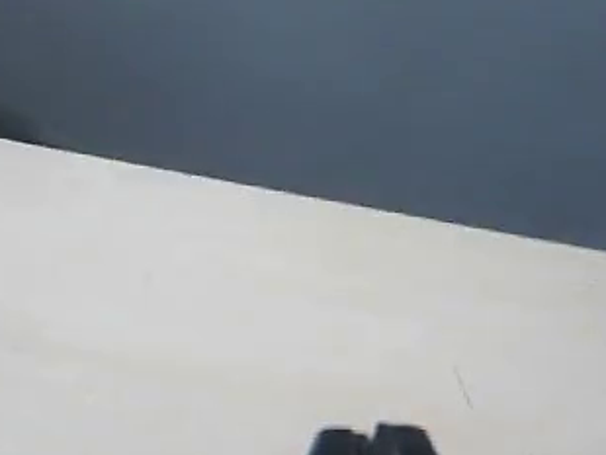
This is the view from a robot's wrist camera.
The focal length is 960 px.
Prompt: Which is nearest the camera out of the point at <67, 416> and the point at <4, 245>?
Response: The nearer one is the point at <67, 416>.

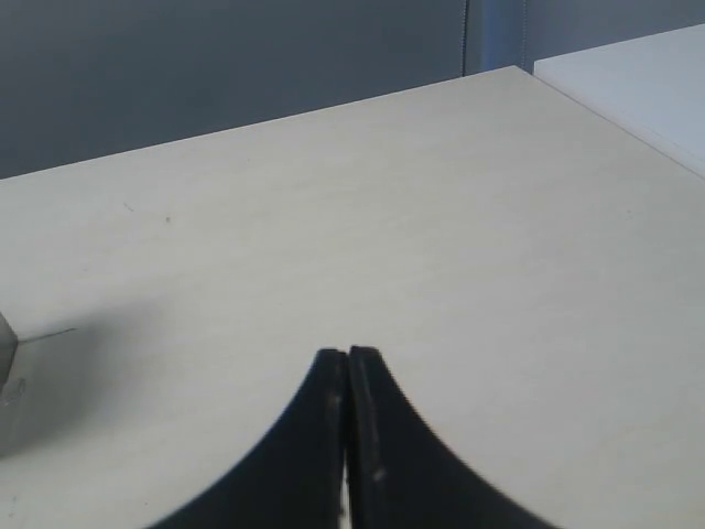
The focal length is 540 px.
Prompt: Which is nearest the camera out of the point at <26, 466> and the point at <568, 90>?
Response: The nearer one is the point at <26, 466>.

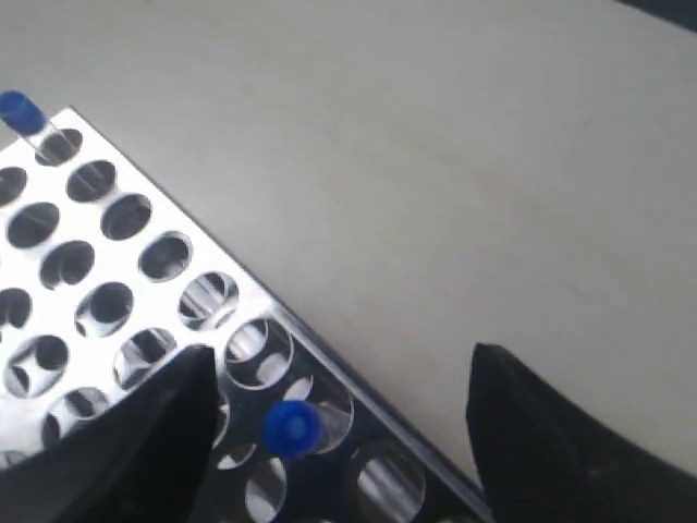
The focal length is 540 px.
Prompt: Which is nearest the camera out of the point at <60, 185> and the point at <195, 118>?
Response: The nearer one is the point at <60, 185>.

